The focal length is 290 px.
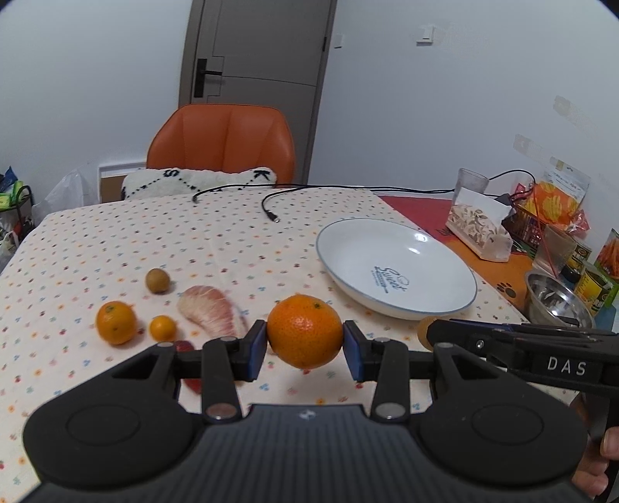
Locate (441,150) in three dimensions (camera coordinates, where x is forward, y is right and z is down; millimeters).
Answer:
(975, 521, -418)

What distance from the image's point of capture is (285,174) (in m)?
0.831

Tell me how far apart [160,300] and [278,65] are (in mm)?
1699

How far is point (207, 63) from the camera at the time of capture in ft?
4.195

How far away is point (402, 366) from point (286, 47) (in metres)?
1.873

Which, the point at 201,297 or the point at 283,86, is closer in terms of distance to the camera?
the point at 201,297

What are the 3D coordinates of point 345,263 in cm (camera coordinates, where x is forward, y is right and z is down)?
(36.4, 4.8, 0.7)

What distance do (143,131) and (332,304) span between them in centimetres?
161.0

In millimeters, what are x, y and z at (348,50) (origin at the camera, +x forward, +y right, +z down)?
(1335, 240, -1203)

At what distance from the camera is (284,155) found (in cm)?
82.4

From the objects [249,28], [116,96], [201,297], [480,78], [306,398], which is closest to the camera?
[306,398]

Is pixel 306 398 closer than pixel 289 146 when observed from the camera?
Yes

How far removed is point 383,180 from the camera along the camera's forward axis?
130.2 centimetres

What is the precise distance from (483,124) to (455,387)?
40.93 inches

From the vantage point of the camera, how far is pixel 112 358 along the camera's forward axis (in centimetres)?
19.5

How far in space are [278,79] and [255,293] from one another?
165.8 centimetres

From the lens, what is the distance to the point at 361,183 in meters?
1.457

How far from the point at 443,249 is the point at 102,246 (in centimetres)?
48.5

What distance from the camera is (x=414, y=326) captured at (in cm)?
29.1

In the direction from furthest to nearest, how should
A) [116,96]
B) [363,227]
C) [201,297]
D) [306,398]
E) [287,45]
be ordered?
[287,45] → [116,96] → [363,227] → [201,297] → [306,398]

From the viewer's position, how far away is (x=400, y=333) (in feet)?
0.921

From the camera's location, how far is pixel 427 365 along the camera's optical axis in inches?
3.67

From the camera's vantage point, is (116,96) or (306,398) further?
(116,96)
